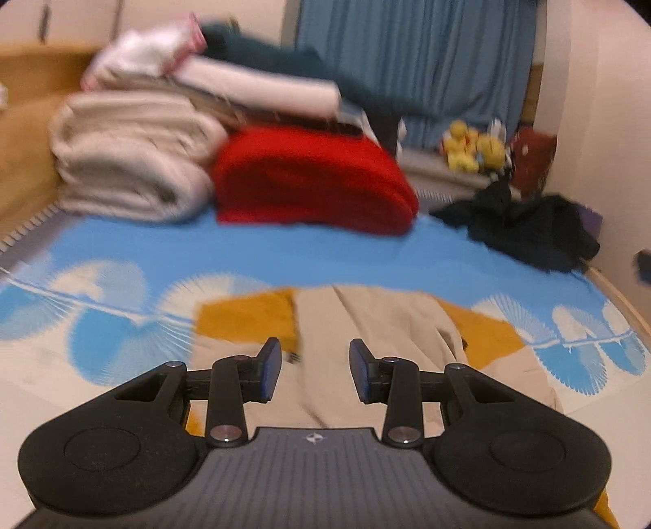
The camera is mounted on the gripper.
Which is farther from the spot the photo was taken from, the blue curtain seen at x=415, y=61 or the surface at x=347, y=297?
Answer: The blue curtain seen at x=415, y=61
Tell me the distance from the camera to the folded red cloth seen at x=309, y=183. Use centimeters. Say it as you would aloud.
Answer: Seventy-five centimetres
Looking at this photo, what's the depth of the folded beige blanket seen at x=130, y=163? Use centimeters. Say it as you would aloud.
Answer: Sixty-six centimetres
